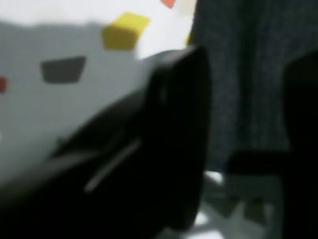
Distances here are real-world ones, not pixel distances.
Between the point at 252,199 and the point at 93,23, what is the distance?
2.85 inches

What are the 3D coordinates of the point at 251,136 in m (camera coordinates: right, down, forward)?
(0.027, 0.005, 0.125)

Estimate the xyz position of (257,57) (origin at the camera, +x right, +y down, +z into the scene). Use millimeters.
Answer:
(30, -19, 128)

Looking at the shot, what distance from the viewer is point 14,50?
14.6 centimetres

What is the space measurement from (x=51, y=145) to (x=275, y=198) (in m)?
0.07

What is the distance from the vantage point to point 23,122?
0.14m

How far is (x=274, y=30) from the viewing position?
0.13m

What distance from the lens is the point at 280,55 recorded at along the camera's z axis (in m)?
0.13

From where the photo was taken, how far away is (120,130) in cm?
8.6

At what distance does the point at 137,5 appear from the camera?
141 millimetres

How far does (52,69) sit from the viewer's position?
0.14 meters

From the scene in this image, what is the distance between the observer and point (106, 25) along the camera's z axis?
0.14m

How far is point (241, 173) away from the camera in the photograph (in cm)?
12.6

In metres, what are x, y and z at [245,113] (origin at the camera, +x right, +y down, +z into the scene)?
(0.025, -0.002, 0.127)
